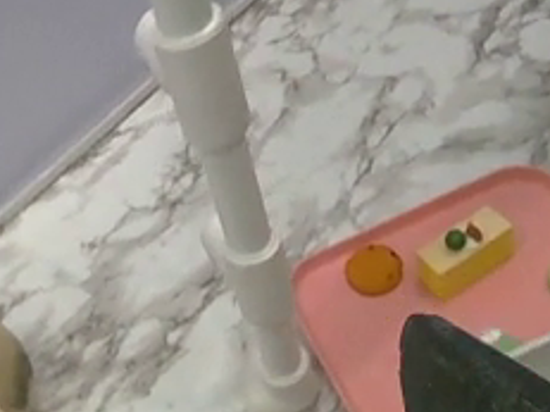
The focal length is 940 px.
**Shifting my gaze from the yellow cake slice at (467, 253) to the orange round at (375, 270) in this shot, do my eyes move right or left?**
Left

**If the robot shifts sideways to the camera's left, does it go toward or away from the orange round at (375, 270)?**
Away from

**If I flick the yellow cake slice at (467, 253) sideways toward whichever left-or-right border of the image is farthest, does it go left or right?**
Left

